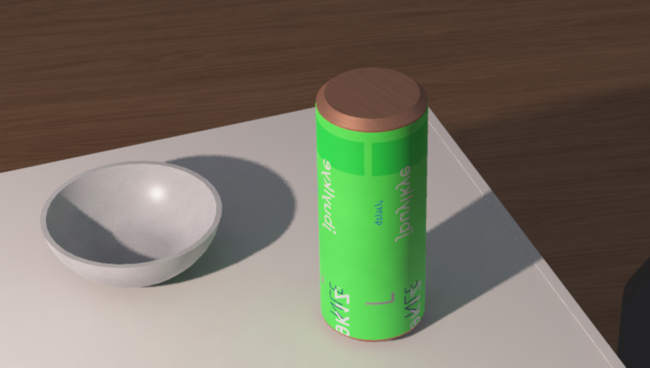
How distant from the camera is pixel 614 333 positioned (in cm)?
138.4

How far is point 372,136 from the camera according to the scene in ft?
2.643

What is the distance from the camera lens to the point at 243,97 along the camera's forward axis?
167.6cm

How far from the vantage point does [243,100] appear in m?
1.673

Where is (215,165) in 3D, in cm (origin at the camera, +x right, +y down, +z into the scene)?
(-6.3, -1.1, 101.3)

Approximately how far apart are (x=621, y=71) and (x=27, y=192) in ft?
2.787

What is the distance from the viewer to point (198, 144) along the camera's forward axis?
1.031 metres

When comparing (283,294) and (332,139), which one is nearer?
(332,139)

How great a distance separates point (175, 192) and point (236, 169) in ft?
0.197

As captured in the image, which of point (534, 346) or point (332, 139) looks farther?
point (534, 346)

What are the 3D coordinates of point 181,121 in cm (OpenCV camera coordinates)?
(-13.5, -5.8, 164.4)

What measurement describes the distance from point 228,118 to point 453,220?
27.78 inches

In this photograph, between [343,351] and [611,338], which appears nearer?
[343,351]

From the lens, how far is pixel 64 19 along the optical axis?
1804 mm

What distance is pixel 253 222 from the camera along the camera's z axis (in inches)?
38.06

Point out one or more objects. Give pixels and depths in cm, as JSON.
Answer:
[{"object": "can", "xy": [372, 202], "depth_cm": 82.7}]

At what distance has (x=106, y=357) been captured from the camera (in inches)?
34.51

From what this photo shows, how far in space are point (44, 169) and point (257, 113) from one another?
651 millimetres
